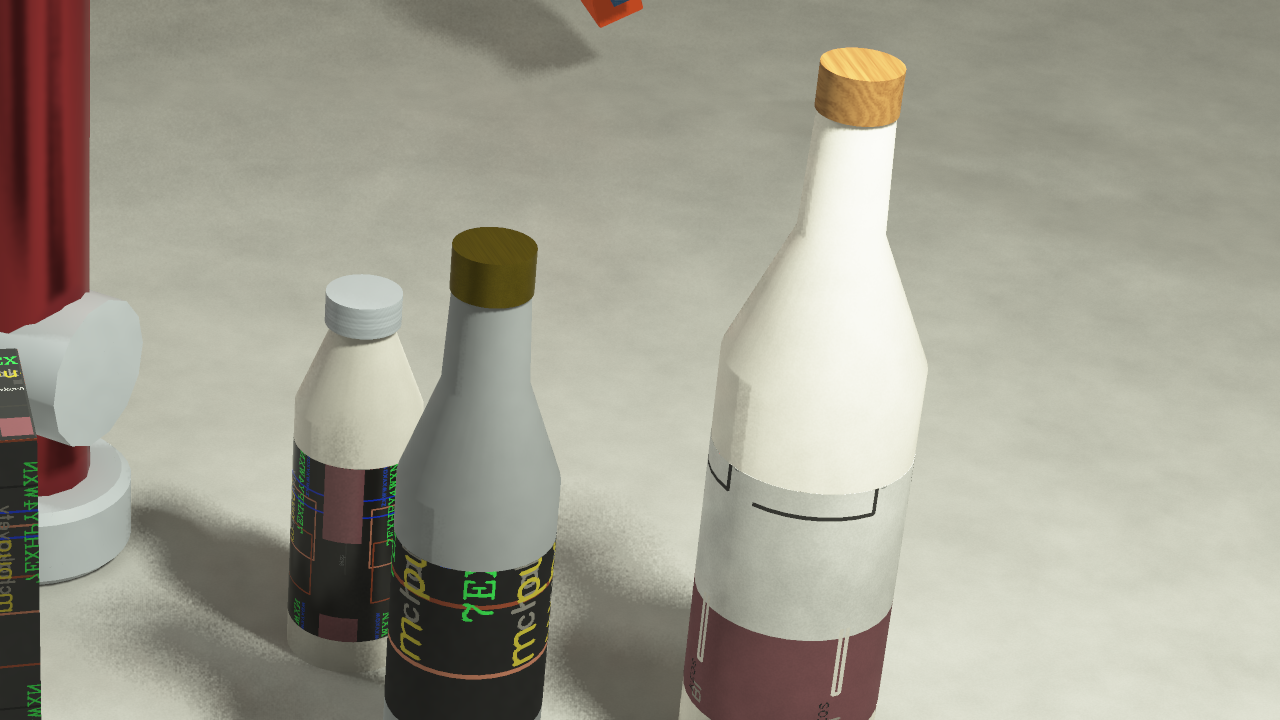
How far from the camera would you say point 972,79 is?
1.79 meters

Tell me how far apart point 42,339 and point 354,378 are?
0.14m

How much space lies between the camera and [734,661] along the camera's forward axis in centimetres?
107.3

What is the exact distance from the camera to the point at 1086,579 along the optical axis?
4.199ft

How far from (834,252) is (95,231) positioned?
0.60 meters

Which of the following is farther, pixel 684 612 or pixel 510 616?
pixel 684 612

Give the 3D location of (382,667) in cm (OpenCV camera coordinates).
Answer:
(-10.5, 12.6, 117.2)

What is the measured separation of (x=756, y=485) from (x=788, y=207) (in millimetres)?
579

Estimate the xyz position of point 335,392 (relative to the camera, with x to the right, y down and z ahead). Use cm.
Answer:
(-11.8, 1.3, 111.3)

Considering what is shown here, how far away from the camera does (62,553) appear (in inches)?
47.09

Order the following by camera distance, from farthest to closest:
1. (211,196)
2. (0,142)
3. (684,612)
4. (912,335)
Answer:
(211,196) → (684,612) → (0,142) → (912,335)

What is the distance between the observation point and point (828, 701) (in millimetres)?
1076

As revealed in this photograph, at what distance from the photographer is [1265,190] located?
5.502ft

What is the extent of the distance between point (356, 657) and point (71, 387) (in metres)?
0.16

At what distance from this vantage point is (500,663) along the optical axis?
105.2cm

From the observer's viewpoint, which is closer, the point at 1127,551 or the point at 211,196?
the point at 1127,551

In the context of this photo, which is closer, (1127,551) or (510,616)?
(510,616)

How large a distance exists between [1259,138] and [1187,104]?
5.8cm

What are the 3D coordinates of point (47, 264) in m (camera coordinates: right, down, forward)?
(-0.238, -0.038, 1.150)

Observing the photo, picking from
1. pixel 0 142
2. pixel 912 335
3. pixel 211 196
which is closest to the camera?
pixel 912 335

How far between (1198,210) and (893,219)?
7.29 inches

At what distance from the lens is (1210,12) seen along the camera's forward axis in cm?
193.1

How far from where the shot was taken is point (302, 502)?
3.738ft
